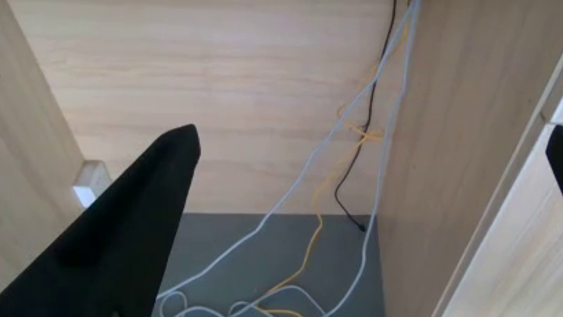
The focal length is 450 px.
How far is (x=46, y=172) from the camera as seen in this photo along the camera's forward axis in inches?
41.13

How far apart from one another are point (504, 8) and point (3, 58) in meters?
0.848

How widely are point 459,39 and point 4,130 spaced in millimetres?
806

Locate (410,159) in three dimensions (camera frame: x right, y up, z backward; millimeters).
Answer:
(250, -3, -857)

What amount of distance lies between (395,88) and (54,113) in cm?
72.0

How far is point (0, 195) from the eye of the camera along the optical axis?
921 millimetres

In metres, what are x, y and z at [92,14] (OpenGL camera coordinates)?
(-0.337, 0.263, -0.908)

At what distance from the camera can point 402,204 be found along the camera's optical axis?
0.921m

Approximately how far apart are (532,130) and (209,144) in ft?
2.762

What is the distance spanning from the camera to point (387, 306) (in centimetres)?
106.4

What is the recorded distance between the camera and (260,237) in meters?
1.251

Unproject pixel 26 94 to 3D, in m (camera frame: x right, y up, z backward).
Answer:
(-0.478, 0.122, -0.969)

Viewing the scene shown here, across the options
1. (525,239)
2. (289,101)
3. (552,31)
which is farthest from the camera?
(289,101)

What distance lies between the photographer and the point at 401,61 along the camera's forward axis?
89.2 cm

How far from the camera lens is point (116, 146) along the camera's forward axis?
3.797 ft

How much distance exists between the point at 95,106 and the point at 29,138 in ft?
0.474

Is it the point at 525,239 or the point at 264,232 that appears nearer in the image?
the point at 525,239

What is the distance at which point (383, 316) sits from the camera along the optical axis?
1096mm

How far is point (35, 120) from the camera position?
3.284 ft

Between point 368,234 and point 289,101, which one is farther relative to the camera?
point 368,234

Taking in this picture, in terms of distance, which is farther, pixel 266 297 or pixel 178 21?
pixel 266 297

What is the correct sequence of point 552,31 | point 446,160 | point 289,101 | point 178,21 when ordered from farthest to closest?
point 289,101 → point 178,21 → point 446,160 → point 552,31

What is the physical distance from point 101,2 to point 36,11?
0.125 m
